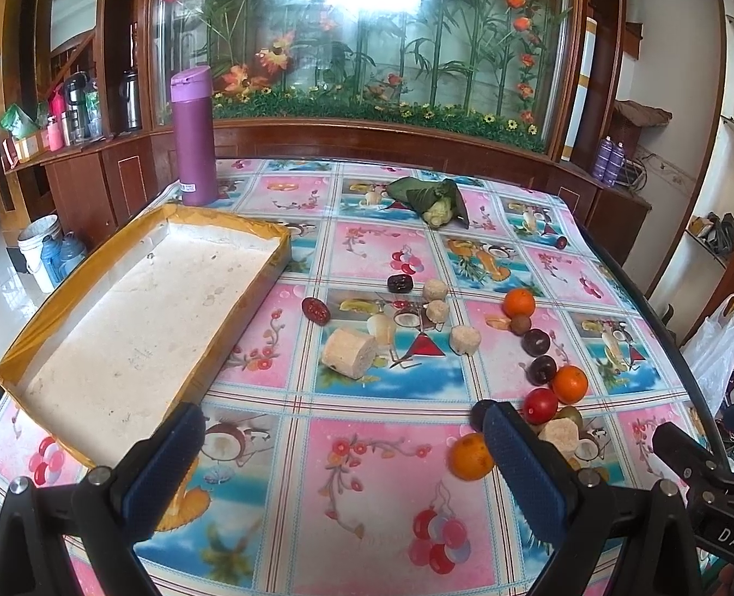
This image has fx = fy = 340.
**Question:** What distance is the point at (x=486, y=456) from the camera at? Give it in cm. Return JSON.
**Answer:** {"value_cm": 18.6}

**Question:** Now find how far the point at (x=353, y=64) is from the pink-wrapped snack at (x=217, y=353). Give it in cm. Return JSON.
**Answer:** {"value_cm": null}

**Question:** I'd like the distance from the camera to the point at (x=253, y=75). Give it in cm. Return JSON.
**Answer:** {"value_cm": 105.2}

